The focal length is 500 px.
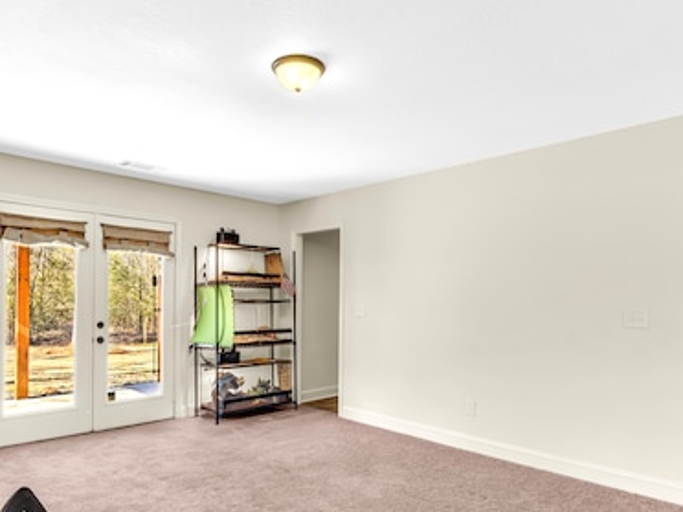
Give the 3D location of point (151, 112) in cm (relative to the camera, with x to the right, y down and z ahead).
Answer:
(-121, -89, 324)

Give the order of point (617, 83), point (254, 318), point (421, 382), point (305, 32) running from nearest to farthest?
point (305, 32), point (617, 83), point (421, 382), point (254, 318)

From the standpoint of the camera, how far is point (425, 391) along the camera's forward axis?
4521mm

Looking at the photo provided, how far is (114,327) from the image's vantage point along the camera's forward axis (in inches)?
184

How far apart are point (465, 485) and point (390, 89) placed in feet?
8.42

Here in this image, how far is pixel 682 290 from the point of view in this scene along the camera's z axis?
10.6ft

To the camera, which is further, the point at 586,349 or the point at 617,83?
the point at 586,349

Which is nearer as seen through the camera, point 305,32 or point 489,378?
point 305,32

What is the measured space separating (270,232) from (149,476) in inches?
131

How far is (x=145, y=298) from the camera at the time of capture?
493 cm

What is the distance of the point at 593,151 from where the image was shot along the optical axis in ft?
12.1

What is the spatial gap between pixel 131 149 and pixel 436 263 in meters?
2.71

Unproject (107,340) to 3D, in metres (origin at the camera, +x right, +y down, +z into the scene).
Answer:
(-2.21, 0.81, 4.59)

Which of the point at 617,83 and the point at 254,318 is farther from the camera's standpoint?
the point at 254,318

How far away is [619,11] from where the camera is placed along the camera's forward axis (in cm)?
221

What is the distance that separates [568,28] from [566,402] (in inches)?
99.2

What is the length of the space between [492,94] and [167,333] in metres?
3.73

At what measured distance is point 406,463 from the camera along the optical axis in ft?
12.3

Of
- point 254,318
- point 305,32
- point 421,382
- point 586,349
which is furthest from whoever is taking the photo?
point 254,318

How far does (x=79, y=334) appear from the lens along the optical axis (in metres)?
4.40

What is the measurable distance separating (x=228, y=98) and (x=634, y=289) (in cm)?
287

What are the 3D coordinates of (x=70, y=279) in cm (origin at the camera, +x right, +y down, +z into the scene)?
(-243, 23, 441)

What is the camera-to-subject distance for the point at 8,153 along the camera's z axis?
410cm
